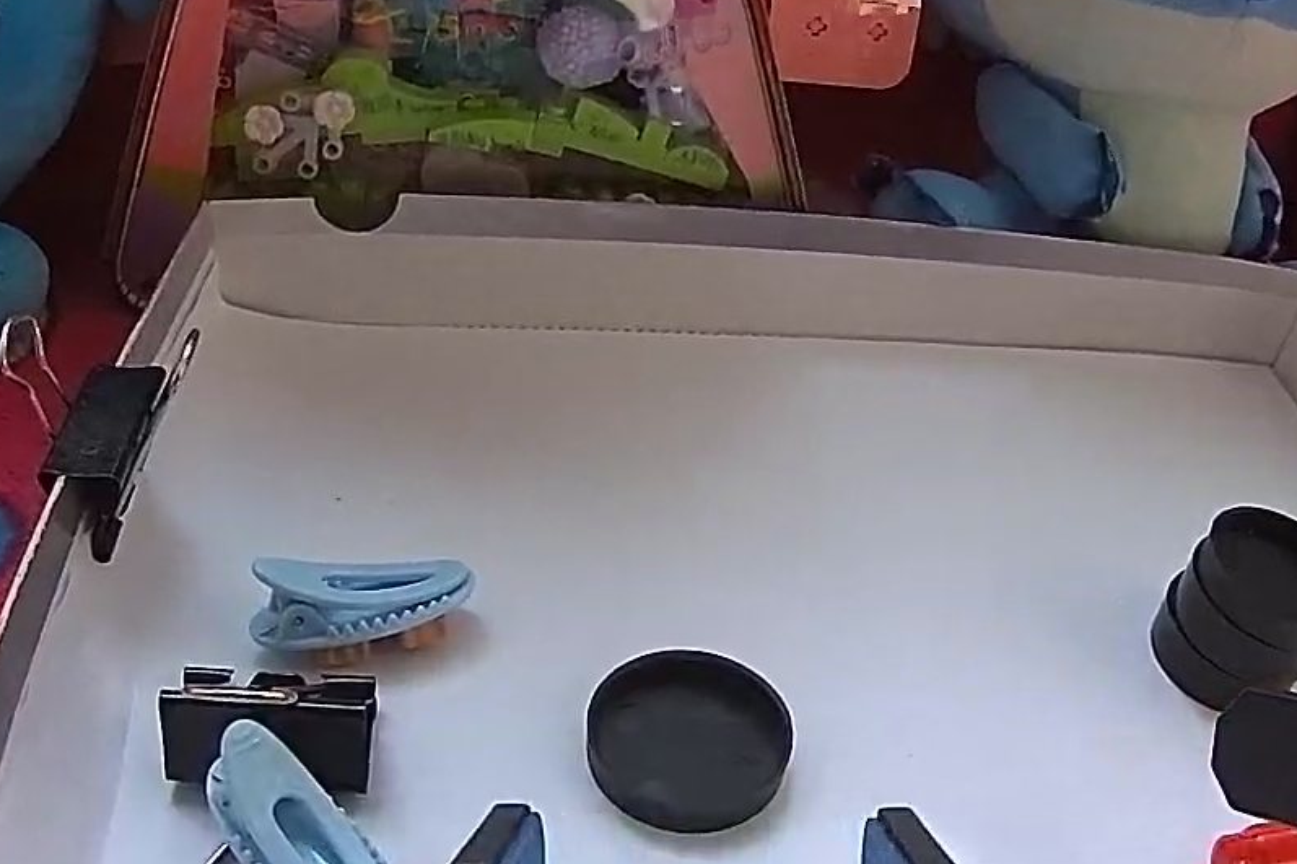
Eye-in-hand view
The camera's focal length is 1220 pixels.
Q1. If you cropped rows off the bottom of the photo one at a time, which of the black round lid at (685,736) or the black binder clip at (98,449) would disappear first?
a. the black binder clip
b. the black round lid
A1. b.

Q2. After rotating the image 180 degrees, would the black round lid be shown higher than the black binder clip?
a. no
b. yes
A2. b.

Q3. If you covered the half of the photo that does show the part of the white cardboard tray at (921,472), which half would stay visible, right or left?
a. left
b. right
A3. a.

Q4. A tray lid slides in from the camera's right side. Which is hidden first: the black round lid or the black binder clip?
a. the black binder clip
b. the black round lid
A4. b.

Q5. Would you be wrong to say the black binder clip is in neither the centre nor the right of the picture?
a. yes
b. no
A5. b.

